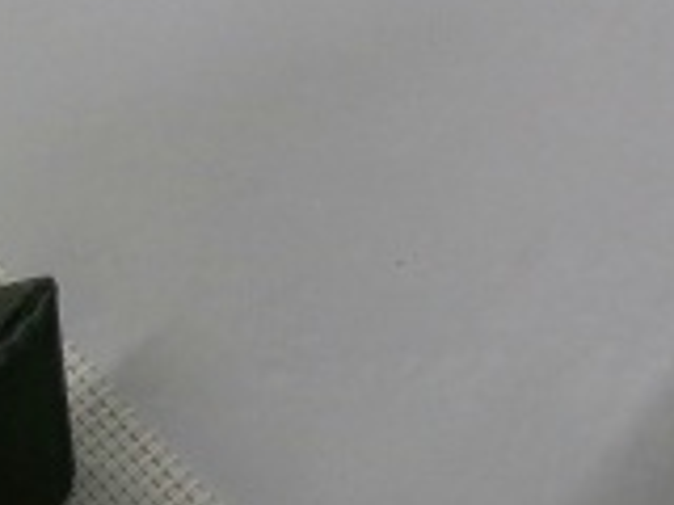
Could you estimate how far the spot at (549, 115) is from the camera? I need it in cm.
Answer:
12.1 cm
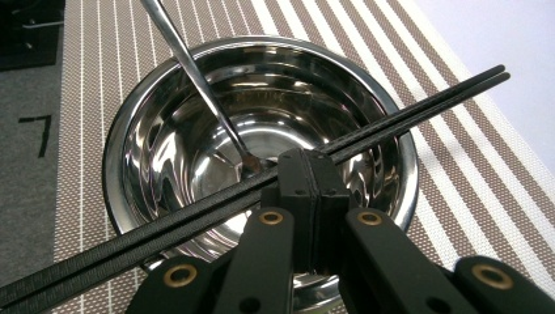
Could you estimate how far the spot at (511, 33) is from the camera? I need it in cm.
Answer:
25.7 cm
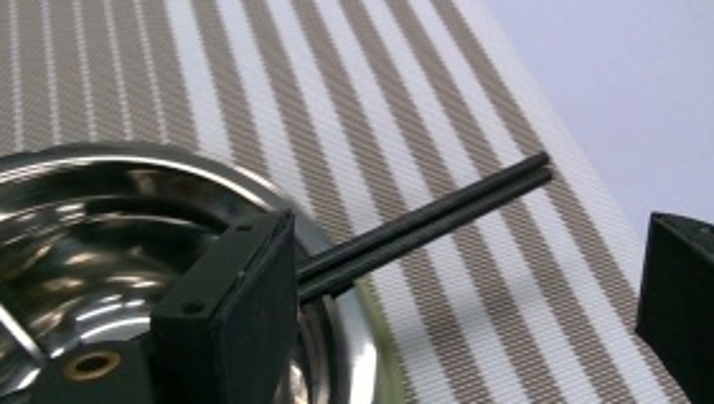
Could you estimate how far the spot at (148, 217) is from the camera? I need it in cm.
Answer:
16.6 cm
